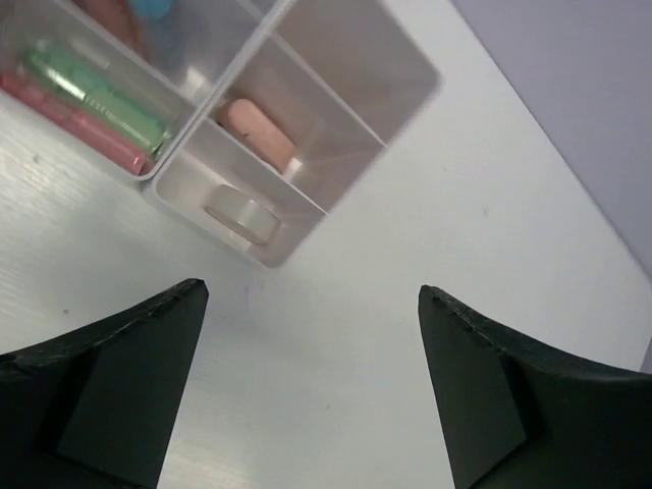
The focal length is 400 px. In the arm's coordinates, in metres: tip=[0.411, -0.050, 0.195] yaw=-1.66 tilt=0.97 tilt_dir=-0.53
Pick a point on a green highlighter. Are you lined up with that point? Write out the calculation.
Green highlighter: at (97, 97)
Going straight down, the gripper lands at: (192, 260)
Offset right in the picture ~ -0.063 m
Offset up in the picture ~ 0.106 m
Picture right, in the arm's axes = (cos(yaw), sin(yaw)) = (cos(-1.66), sin(-1.66)) = (-0.089, -0.996)
Picture up, in the arm's axes = (-sin(yaw), cos(yaw)) = (0.996, -0.089)
Move = offset right * picture right + offset up * picture up = -0.063 * (-0.089, -0.996) + 0.106 * (0.996, -0.089) = (0.111, 0.053) m
Target = tip + move = (0.411, -0.050) + (0.111, 0.053) = (0.522, 0.003) m
Length of the move = sqrt(0.111**2 + 0.053**2) = 0.123 m
Lined up (within 0.02 m)? 0.123 >= 0.02, so no
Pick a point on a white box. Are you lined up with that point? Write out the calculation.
White box: at (357, 173)
Going straight down, the gripper lands at: (192, 260)
Offset right in the picture ~ 0.076 m
Offset up in the picture ~ 0.059 m
Picture right, in the arm's axes = (cos(yaw), sin(yaw)) = (cos(-1.66), sin(-1.66)) = (-0.089, -0.996)
Picture up, in the arm's axes = (-sin(yaw), cos(yaw)) = (0.996, -0.089)
Move = offset right * picture right + offset up * picture up = 0.076 * (-0.089, -0.996) + 0.059 * (0.996, -0.089) = (0.052, -0.081) m
Target = tip + move = (0.411, -0.050) + (0.052, -0.081) = (0.463, -0.131) m
Length of the move = sqrt(0.052**2 + (-0.081)**2) = 0.096 m
Lined up (within 0.02 m)? 0.096 >= 0.02, so no
